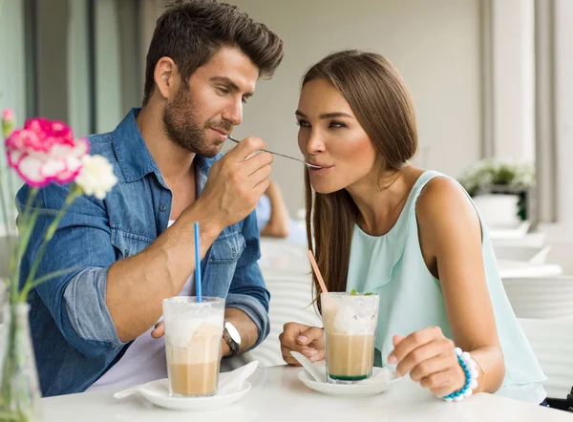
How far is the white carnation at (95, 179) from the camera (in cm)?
71.5
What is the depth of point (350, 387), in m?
1.177
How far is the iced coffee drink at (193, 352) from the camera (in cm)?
111.6
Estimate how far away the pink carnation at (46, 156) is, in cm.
69.3
